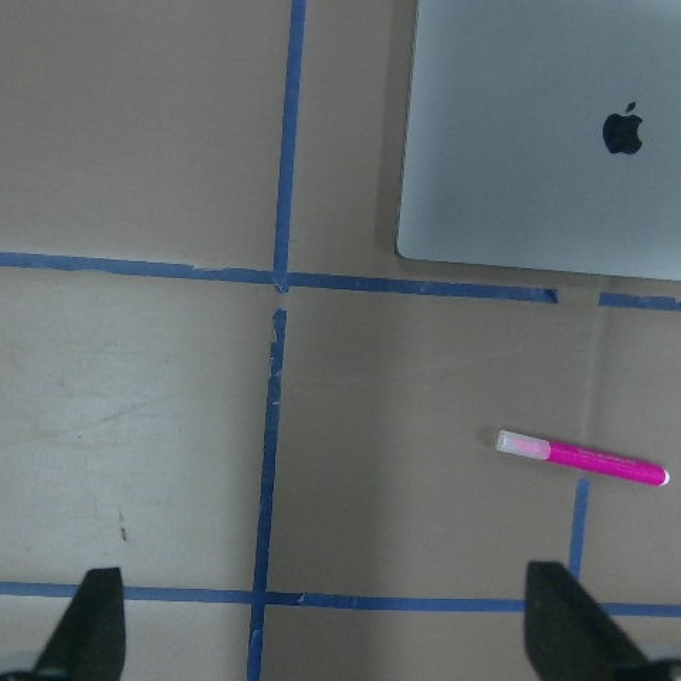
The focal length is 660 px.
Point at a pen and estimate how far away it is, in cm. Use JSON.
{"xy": [580, 458], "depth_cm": 49.0}
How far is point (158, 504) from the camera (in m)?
0.485
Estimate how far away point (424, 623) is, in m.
0.505
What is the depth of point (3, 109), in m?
0.454
